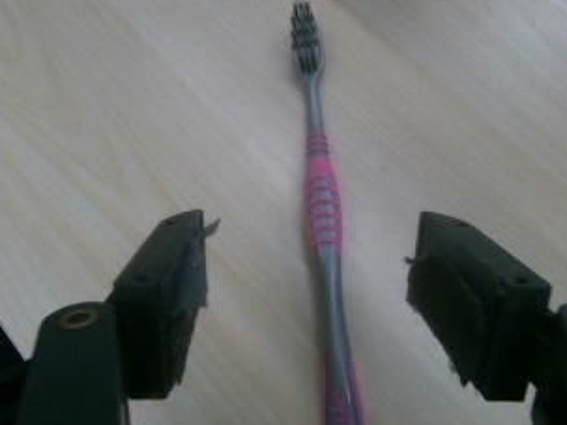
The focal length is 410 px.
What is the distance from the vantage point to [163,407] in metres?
0.136

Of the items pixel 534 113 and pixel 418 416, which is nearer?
pixel 418 416

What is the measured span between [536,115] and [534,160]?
21 mm

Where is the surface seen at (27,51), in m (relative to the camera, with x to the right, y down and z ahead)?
(-0.112, -0.070, 0.172)

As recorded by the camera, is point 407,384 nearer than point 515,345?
No

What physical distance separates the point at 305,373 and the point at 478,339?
7.9 centimetres

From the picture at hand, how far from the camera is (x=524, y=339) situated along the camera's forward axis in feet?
0.232

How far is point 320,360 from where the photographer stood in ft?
0.466

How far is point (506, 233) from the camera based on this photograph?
6.19 inches

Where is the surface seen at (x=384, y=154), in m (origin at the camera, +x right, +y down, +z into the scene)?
(0.041, -0.023, 0.165)

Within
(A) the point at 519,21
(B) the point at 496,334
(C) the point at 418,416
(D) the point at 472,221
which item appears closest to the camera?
(B) the point at 496,334

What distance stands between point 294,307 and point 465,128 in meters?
0.102

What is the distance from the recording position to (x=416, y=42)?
0.181m

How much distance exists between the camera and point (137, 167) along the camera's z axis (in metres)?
0.159

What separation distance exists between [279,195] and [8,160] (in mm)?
109

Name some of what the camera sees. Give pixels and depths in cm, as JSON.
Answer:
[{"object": "toothbrush handle", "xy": [324, 231], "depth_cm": 14.8}]

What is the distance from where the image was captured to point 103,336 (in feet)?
0.198

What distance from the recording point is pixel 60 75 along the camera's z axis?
6.68 inches
